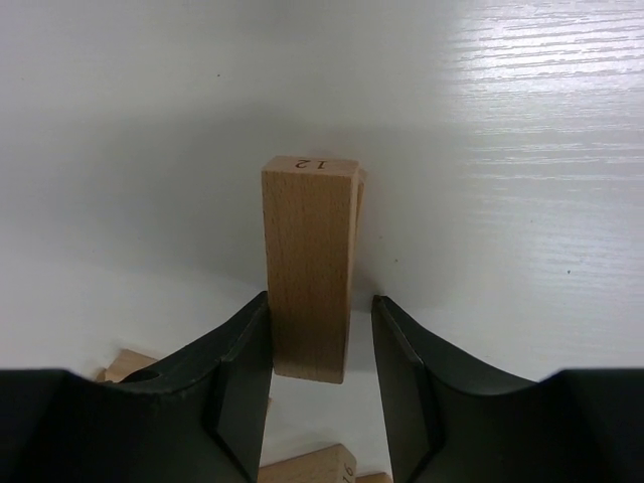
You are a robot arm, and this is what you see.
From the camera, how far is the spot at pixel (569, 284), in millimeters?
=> Roughly 134 millimeters from the viewpoint.
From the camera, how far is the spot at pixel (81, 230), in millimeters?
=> Roughly 158 millimeters from the viewpoint.
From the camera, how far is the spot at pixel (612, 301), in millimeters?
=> Roughly 134 millimeters from the viewpoint.
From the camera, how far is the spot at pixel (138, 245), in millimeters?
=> Roughly 156 millimeters from the viewpoint.
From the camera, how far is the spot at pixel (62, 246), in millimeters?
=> Roughly 163 millimeters from the viewpoint.
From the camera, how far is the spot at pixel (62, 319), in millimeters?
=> Roughly 184 millimeters from the viewpoint.
